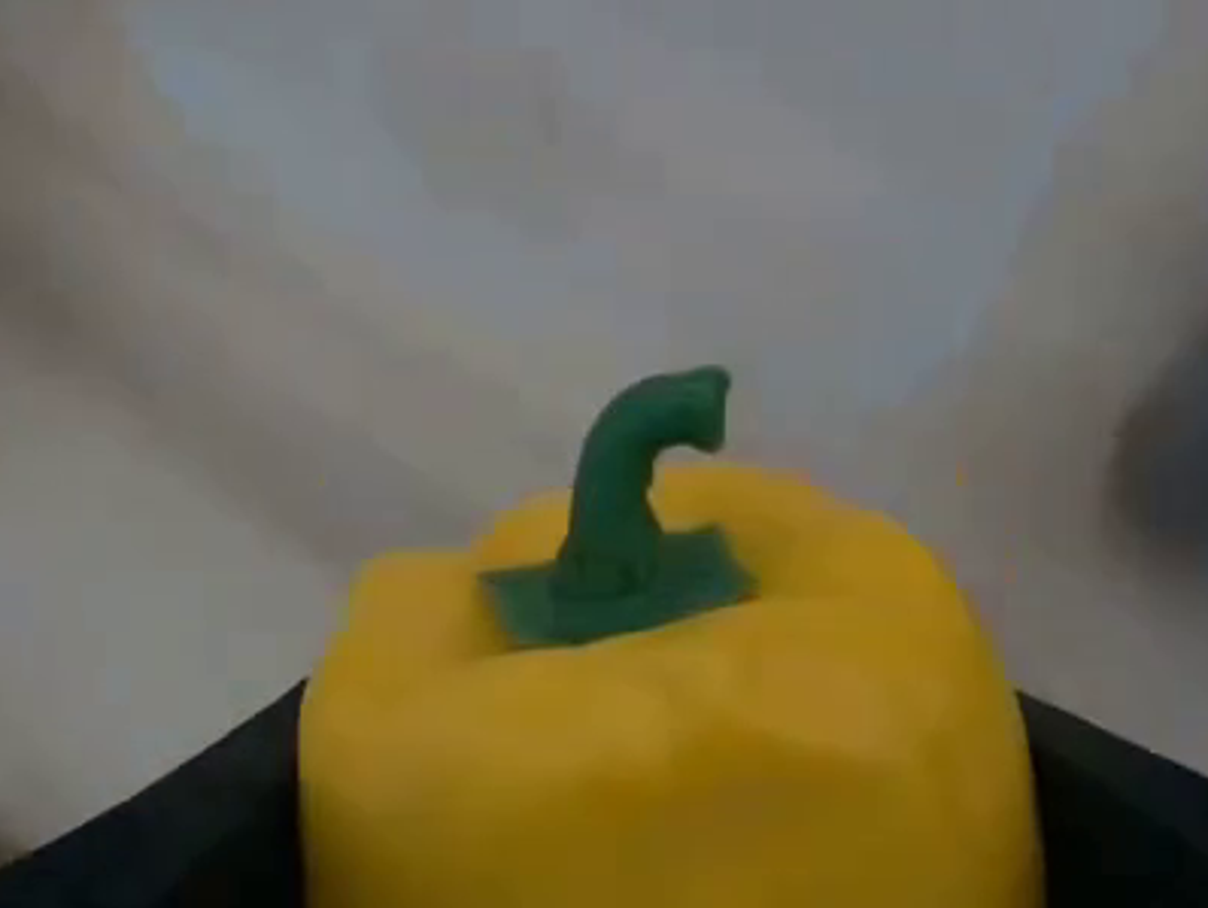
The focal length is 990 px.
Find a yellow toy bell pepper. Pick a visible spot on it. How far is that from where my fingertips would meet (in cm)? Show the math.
Where the fingertips would meet: at (674, 722), depth ≈ 10.9 cm
Yellow toy bell pepper: at (672, 839), depth ≈ 8.2 cm
Forward = object depth - fingertip depth = 8.2 - 10.9 = -2.7 cm
Right of the fingertips ≈ -0.3 cm
Down from the fingertips ≈ 0.5 cm
Total distance = sqrt(forward^2 + right^2 + down^2) = sqrt((-2.7)^2 + (-0.3)^2 + 0.5^2) = 2.8 cm
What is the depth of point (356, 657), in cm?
9.8
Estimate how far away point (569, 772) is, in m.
0.082
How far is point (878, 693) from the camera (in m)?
0.085
